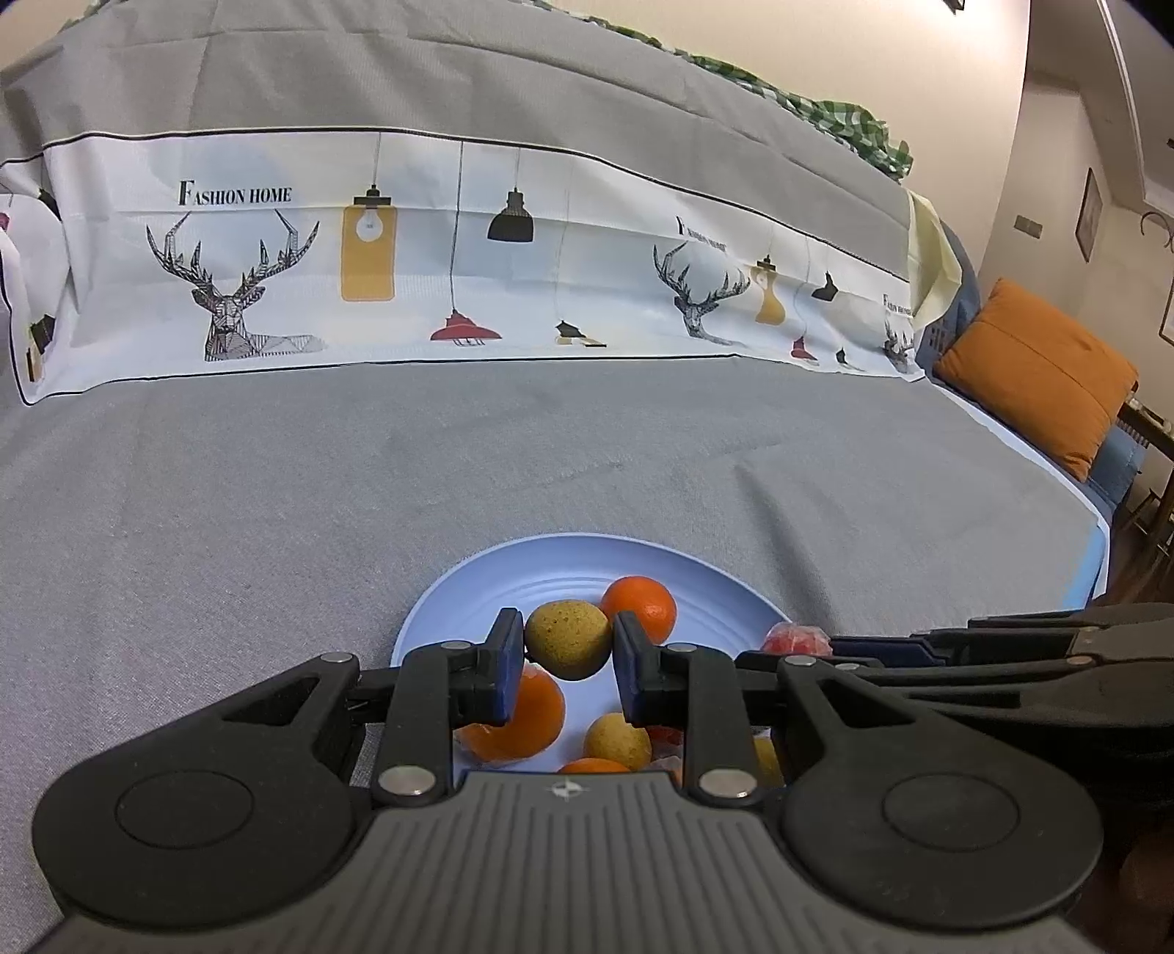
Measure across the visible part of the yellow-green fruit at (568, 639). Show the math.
True span ≈ 2.2 cm
Opposite edges: (568, 600), (568, 679)
Span in pixels = 679 - 600 = 79 px
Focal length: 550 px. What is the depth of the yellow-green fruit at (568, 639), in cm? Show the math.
Distance = focal length × true span / span in pixels = 550 × 2.2 / 79 = 15.3 cm
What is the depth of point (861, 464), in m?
0.54
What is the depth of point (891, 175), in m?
0.94
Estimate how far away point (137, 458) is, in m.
0.28
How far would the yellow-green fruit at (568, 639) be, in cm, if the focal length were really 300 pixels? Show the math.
Distance = focal length × true span / span in pixels = 300 × 2.2 / 79 = 8.4 cm
